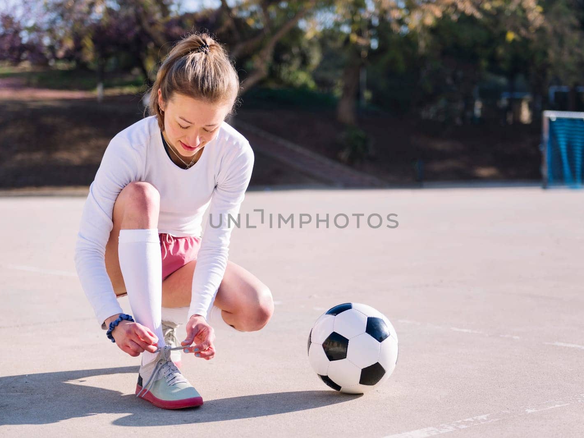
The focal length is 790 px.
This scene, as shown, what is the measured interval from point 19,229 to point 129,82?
27.0 meters

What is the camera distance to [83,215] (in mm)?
3499

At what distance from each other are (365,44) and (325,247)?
56.3 ft

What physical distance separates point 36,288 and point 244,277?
3.31 meters

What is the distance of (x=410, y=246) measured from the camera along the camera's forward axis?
9.46 meters

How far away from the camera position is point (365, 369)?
3.56 meters

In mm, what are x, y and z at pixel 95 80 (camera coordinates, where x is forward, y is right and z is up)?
(37689, -9300, 6558)

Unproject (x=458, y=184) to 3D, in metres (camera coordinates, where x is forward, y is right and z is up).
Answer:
(27.47, 5.78, 1.20)

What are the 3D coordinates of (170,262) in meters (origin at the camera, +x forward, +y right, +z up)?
(3.85, -0.59, -0.21)

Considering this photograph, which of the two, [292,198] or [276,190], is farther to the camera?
[276,190]

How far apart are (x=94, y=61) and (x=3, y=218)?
22334 mm

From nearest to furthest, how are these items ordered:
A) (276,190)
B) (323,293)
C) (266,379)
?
(266,379), (323,293), (276,190)

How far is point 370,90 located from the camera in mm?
41824

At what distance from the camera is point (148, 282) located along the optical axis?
131 inches

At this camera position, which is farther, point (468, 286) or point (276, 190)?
point (276, 190)

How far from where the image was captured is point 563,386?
12.1 ft

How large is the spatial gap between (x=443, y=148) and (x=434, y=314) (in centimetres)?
2838

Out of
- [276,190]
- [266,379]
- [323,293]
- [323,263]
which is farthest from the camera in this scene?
[276,190]

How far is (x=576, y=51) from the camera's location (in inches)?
1188

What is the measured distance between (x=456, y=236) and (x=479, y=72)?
25.8 meters

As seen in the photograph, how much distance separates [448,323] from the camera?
17.0ft

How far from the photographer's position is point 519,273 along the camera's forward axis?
7316mm

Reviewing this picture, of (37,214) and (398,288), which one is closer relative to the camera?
(398,288)
